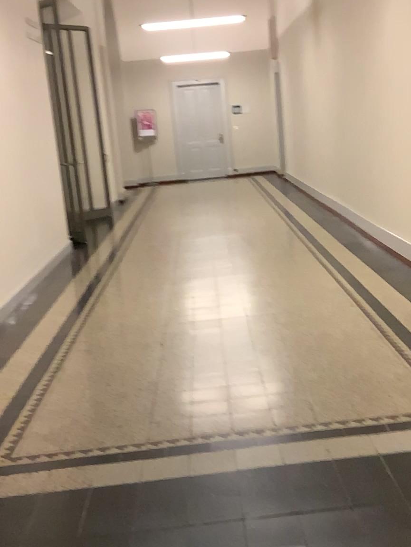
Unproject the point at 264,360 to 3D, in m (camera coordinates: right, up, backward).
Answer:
(0.35, -0.51, -4.50)

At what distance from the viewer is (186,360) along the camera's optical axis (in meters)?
4.64

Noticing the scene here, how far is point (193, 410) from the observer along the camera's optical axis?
12.7 feet

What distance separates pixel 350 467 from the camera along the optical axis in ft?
10.2

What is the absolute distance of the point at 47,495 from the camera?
316 centimetres

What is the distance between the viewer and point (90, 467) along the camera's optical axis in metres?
3.33

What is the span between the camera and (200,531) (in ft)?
9.09

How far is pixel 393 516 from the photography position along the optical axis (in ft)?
8.90

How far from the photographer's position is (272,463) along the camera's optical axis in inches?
127

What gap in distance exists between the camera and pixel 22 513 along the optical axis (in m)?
3.05
